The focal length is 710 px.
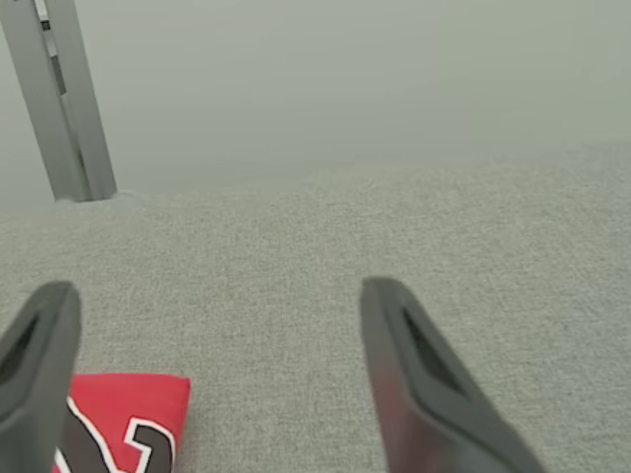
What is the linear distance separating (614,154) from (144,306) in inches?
12.69

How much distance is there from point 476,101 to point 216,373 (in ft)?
1.832

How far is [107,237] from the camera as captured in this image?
1.367 ft

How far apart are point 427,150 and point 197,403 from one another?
0.563m

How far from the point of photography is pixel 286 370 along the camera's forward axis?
302 mm

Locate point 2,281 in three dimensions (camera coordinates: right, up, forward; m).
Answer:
(-0.175, -0.025, 0.377)

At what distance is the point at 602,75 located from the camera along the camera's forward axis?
78.1 centimetres

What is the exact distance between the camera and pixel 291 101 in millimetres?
760

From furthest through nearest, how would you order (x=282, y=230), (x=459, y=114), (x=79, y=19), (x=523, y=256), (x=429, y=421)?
(x=459, y=114), (x=79, y=19), (x=282, y=230), (x=523, y=256), (x=429, y=421)

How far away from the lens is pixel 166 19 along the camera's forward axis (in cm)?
70.6

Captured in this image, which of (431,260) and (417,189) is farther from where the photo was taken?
(417,189)

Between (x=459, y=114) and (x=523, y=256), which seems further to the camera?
(x=459, y=114)

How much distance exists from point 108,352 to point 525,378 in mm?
176

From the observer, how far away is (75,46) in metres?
0.710

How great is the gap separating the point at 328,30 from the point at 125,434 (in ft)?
1.869

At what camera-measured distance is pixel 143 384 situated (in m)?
0.264

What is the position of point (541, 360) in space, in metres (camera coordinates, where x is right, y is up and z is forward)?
(0.089, -0.050, 0.305)

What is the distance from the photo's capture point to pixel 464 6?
2.398 feet

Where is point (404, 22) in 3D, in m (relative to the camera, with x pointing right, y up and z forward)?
(0.086, 0.213, 0.733)

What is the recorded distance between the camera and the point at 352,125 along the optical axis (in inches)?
30.70

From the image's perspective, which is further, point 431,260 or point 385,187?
point 385,187

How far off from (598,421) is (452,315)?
0.252 ft

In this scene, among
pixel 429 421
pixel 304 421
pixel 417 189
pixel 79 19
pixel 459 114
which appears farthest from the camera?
pixel 459 114
